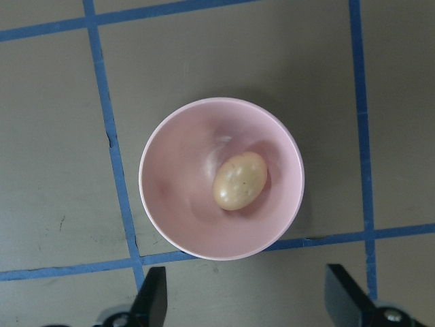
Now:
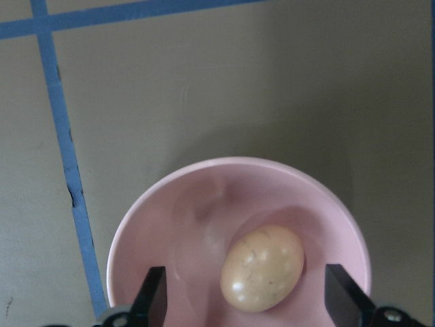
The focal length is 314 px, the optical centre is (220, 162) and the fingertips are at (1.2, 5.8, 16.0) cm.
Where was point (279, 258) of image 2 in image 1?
[250, 172]
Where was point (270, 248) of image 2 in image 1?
[244, 165]
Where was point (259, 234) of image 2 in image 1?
[237, 155]
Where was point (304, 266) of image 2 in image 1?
[268, 181]
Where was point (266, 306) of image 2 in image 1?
[242, 204]
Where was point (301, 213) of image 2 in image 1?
[266, 145]
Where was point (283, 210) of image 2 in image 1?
[255, 144]
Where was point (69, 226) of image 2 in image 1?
[107, 161]
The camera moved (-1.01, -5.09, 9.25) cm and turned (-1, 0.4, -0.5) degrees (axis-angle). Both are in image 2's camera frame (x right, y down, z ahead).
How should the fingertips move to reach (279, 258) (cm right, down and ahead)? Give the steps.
In image 1: (250, 172)
Lens distortion: small
With the camera's turn undone = (250, 172) rotated by (1, -0.4, 0.5) degrees = (248, 167)
Parallax in y = 167 − 258 = -91 px
Pixels from centre = 167 − 162 = 5 px
Depth = (focal length × move down − pixels from centre × move ahead) / parallax = (314 × (-5.09) − 5 × 9.25) / (-91) = (-1598.26 − 46.25) / (-91) = -1644.51 / (-91) = 18.1 cm
Right of the camera = (x − centre x) × depth / focal length = (279 − 220) × 18.1 / 314 = 3.4 cm
Down from the camera = (y − centre y) × depth / focal length = (258 − 162) × 18.1 / 314 = 5.5 cm
From the fingertips = (right, down, depth) − fingertips = (3.4, 5.5, 18.1) − (1.2, 5.8, 16.0) = (2.2, -0.3, 2.1) cm
Between the fingers? no
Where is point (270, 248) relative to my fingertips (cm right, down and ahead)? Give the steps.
In image 1: (244, 165)
Lens distortion: small
With the camera's turn undone = (244, 165) rotated by (1, -0.4, 0.5) degrees = (242, 160)
Parallax in y = 160 − 248 = -88 px
Pixels from centre = 160 − 162 = -2 px
Depth = (focal length × move down − pixels from centre × move ahead) / parallax = (314 × (-5.09) − (-2) × 9.25) / (-88) = (-1598.26 − (-18.5)) / (-88) = -1579.76 / (-88) = 18.0 cm
Right of the camera = (x − centre x) × depth / focal length = (270 − 220) × 18.0 / 314 = 2.9 cm
Down from the camera = (y − centre y) × depth / focal length = (248 − 162) × 18.0 / 314 = 4.9 cm
From the fingertips = (right, down, depth) − fingertips = (2.9, 4.9, 18.0) − (1.2, 5.8, 16.0) = (1.7, -0.9, 2.0) cm
Between the fingers? no
